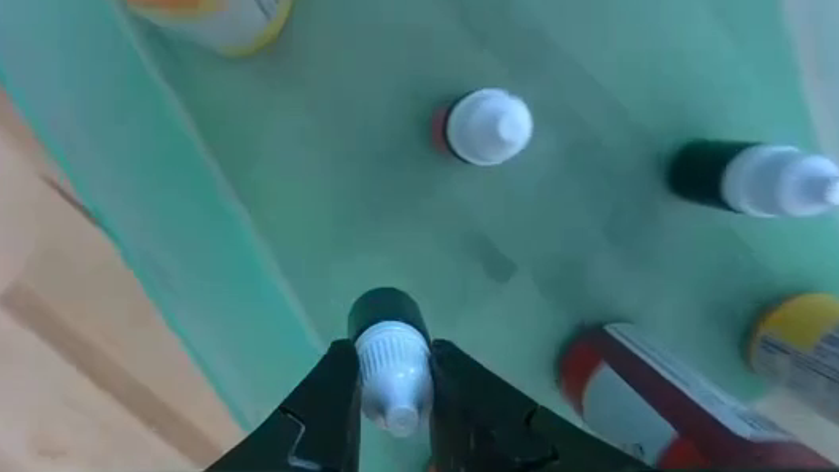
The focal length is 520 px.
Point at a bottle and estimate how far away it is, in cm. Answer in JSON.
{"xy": [760, 180], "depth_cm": 12.6}
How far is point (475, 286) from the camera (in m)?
0.17
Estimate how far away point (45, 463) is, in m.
0.19
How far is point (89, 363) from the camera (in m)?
0.18
